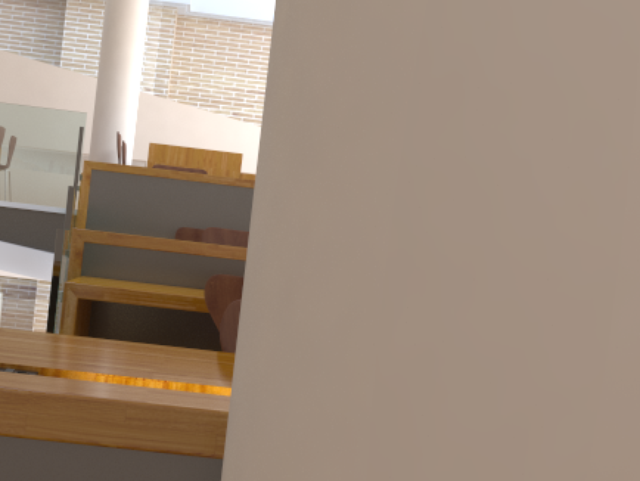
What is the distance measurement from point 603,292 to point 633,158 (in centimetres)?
9

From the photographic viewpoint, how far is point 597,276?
90 cm

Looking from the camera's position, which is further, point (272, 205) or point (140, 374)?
point (140, 374)

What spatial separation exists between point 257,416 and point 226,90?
46.9ft

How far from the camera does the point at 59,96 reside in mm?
14718

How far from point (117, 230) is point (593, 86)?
7.08 metres

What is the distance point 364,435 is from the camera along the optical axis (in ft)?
3.04

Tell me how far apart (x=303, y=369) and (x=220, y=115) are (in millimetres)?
14066

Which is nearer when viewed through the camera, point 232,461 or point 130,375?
point 232,461

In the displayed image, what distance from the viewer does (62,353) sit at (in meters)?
1.74

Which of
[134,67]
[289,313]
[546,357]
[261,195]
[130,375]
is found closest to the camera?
[546,357]

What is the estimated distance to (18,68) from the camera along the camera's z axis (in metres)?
14.7

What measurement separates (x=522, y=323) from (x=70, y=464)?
60 centimetres

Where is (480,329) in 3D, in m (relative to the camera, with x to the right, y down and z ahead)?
(0.11, 0.06, 0.90)

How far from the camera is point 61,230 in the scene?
3945mm

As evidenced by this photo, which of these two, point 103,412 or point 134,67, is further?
point 134,67

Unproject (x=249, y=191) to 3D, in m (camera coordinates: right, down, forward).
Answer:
(-0.42, -0.30, 7.92)

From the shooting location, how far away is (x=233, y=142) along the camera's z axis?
14.9 metres

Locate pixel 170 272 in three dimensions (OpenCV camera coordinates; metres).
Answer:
(-0.58, 0.12, 5.07)

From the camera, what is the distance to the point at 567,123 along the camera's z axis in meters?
0.90

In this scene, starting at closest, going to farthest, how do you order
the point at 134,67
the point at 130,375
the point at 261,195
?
the point at 261,195
the point at 130,375
the point at 134,67

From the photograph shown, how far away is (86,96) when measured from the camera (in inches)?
581

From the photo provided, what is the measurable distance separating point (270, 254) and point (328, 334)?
0.10 metres
